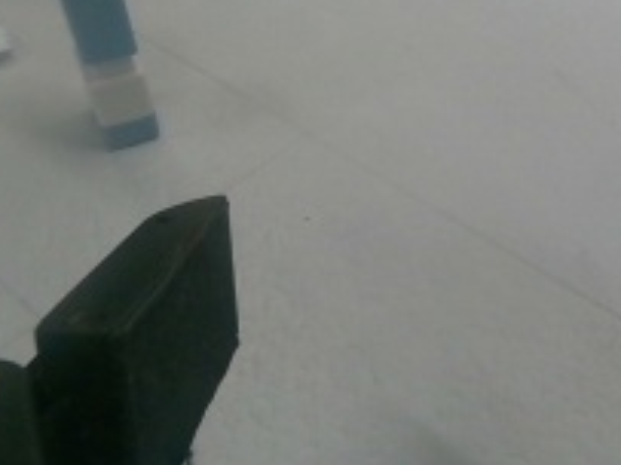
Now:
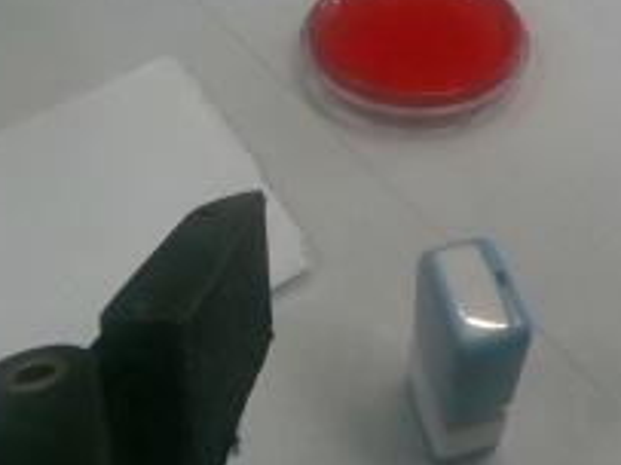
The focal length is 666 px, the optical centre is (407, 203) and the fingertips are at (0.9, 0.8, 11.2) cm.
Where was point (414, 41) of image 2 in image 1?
out of view
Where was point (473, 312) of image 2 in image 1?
out of view
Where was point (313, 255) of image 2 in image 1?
[16, 43]
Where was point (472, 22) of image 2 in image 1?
out of view
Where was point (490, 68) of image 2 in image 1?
out of view
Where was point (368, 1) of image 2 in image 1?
out of view
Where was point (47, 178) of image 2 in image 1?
out of view
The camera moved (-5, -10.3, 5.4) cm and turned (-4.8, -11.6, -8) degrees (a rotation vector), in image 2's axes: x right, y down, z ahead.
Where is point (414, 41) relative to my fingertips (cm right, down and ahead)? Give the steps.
Same point in image 1: out of view, so can't triangulate
Depth by eye ≈ 23.2 cm
Right of the camera = (x − centre x) × depth / focal length = (414 − 407) × 23.2 / 666 = 0.2 cm
Down from the camera = (y − centre y) × depth / focal length = (41 − 203) × 23.2 / 666 = -5.6 cm
Offset = (right, down, depth) − fingertips = (0.2, -5.6, 23.2) − (0.9, 0.8, 11.2) = (-0.7, -6.4, 12.0) cm
Between the fingers? no
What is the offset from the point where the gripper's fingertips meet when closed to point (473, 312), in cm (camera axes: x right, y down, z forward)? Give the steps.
Same point in image 1: out of view, so can't triangulate
Depth by eye ≈ 11.2 cm
Right of the camera = (x − centre x) × depth / focal length = (473 − 407) × 11.2 / 666 = 1.1 cm
Down from the camera = (y − centre y) × depth / focal length = (312 − 203) × 11.2 / 666 = 1.8 cm
Offset = (right, down, depth) − fingertips = (1.1, 1.8, 11.2) − (0.9, 0.8, 11.2) = (0.2, 1.0, 0.0) cm
Between the fingers? yes
